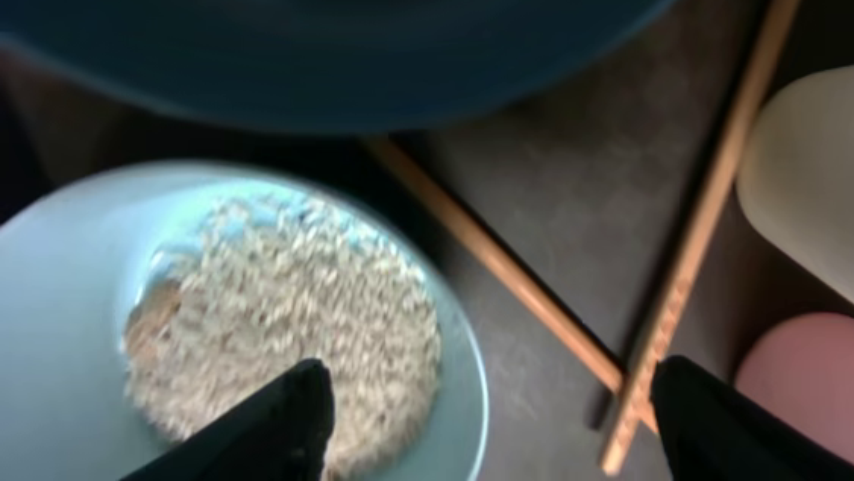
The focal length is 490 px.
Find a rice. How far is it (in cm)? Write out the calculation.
Position in the image: (298, 289)
Endpoints: (146, 294), (437, 367)
Size in the image = √((437 - 146)² + (367 - 294)²) = 300 px
True size ≈ 8.6 cm
Depth = focal length × true size / size in the image = 490 × 8.6 / 300 = 14.0 cm
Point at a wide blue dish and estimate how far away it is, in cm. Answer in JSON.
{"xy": [328, 34], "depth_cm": 12.2}
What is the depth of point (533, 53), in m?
0.099
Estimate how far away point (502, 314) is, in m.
0.163
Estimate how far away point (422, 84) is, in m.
0.098
